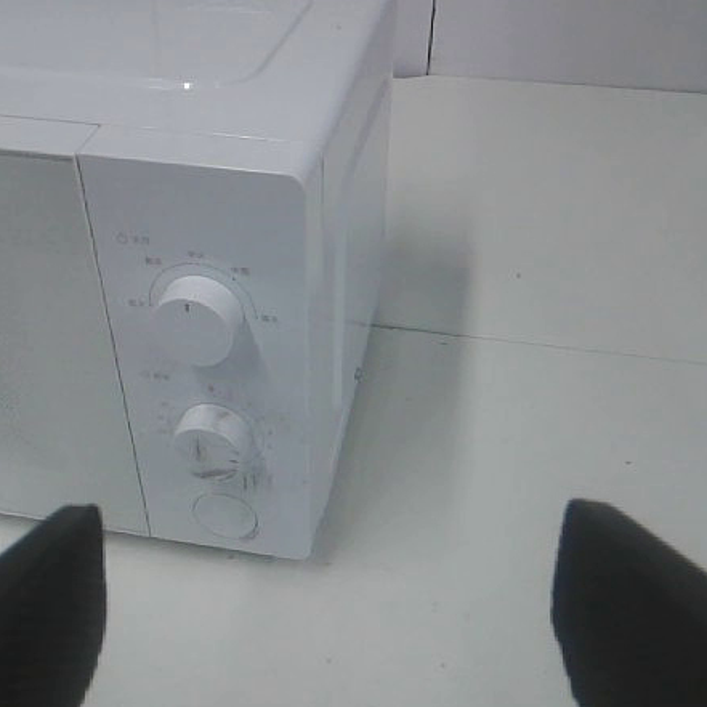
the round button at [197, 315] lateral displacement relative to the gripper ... left by 4.9 centimetres
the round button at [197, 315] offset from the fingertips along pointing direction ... 21.1 centimetres
